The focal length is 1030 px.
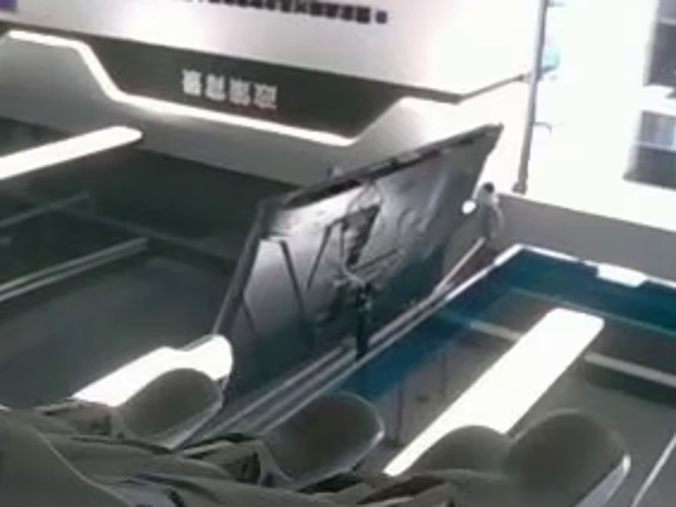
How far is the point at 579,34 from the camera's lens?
5.881m

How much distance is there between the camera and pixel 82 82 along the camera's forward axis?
6553 millimetres

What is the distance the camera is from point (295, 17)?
5601mm

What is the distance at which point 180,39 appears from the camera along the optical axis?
6064 mm

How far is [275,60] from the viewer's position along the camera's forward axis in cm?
575.2
